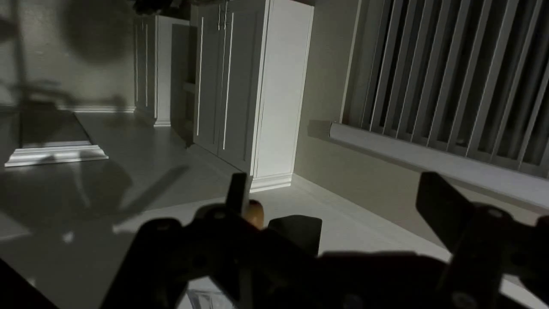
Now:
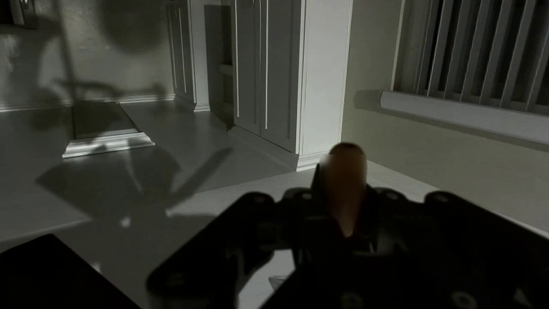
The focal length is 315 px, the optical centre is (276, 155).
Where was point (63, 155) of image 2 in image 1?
[6, 164]
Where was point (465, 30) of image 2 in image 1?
[402, 76]
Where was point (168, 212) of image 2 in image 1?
[115, 228]
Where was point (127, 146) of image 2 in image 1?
[77, 158]
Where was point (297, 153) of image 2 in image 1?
[251, 175]
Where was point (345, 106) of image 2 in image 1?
[299, 133]
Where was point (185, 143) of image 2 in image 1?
[141, 158]
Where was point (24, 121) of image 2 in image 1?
out of view
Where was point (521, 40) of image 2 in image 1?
[445, 89]
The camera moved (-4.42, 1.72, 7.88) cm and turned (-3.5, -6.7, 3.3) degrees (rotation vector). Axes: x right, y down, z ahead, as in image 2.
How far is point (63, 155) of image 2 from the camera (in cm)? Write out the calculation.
Same point in image 1: (6, 164)
Lens distortion: small
With the camera's turn undone = (6, 164) rotated by (3.5, 6.7, -3.3) degrees = (65, 158)
Shift in y = 158 - 155 = 3 px, too small to triangulate
Depth ≈ 184.8 cm
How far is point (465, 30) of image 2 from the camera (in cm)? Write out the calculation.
Same point in image 1: (402, 76)
Lens distortion: small
With the camera's turn undone = (402, 76) rotated by (3.5, 6.7, -3.3) degrees = (444, 41)
Shift in x = 444 - 465 = -21 px
Pixels from centre = 444 - 276 = 168 px
Depth = (focal length * move right - pixels from centre * move ahead) / shift = (315 * (-4.42) - 168 * 7.88) / (-21) = (-1392.3 - 1323.84) / (-21) = -2716.14 / (-21) = 129.3 cm
